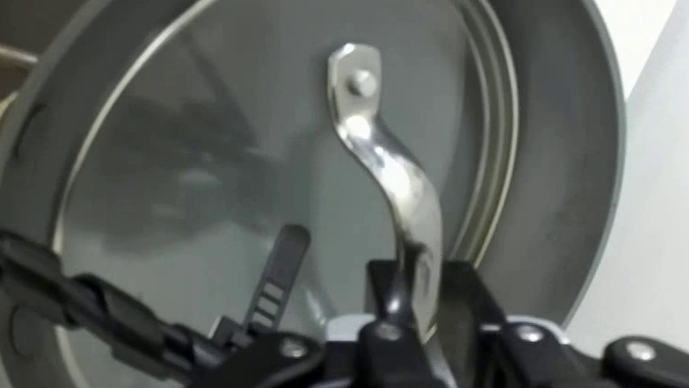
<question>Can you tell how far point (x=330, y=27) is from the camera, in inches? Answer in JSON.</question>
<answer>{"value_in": 8.3}</answer>
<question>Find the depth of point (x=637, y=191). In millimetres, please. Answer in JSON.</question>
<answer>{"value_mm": 346}</answer>
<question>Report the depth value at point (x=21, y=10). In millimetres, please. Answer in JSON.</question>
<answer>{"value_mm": 212}</answer>
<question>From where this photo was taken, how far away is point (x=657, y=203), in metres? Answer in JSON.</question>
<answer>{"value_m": 0.340}</answer>
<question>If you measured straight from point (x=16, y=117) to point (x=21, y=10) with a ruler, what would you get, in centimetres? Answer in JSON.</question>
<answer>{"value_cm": 7.8}</answer>
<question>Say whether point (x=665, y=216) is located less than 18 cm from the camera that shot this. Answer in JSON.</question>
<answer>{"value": false}</answer>
